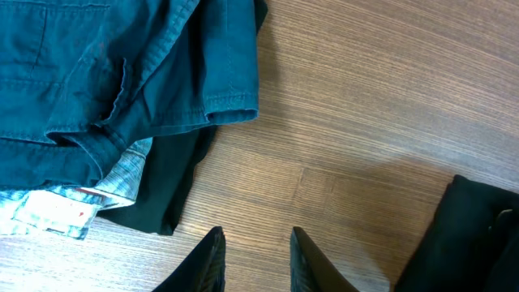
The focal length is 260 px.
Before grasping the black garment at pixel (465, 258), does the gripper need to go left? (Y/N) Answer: N
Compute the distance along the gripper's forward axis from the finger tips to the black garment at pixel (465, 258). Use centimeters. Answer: 14.4
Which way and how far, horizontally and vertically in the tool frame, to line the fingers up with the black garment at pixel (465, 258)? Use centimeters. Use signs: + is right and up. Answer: (24.0, -17.7)
